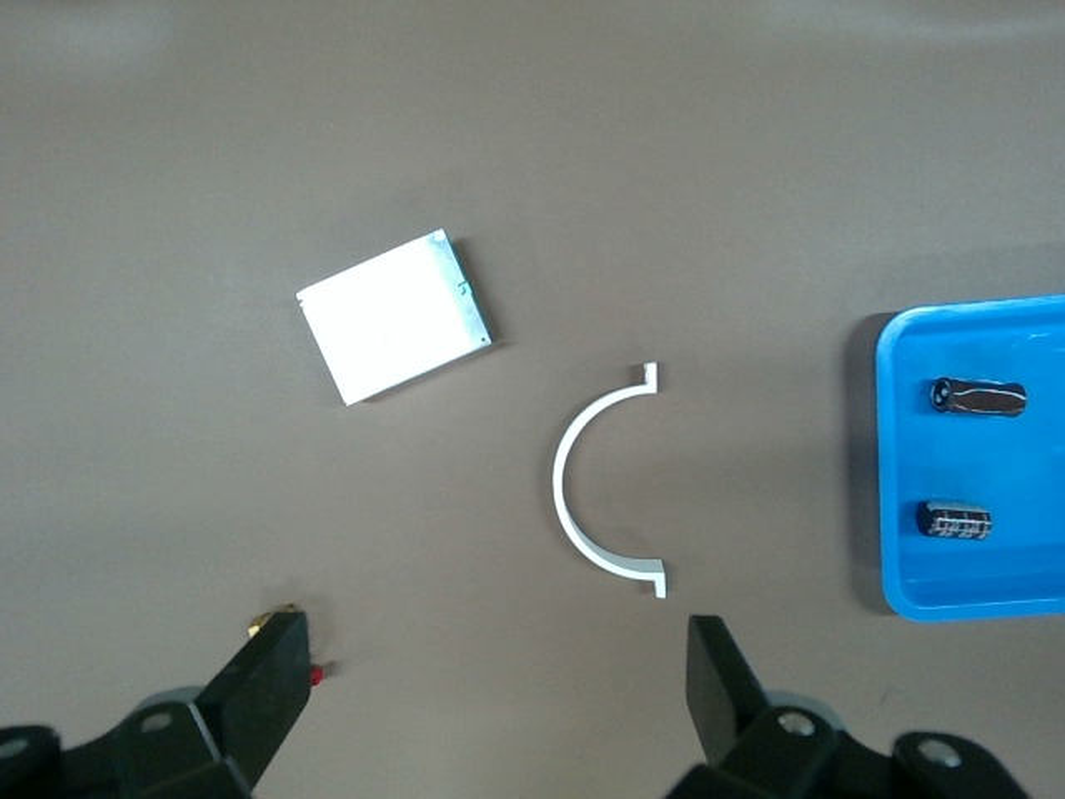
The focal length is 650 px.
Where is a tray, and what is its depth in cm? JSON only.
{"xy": [1000, 465], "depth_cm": 55.1}
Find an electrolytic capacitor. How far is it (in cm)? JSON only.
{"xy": [956, 395], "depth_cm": 52.3}
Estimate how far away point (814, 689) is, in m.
0.577
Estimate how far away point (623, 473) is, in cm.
56.2
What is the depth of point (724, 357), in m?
0.550
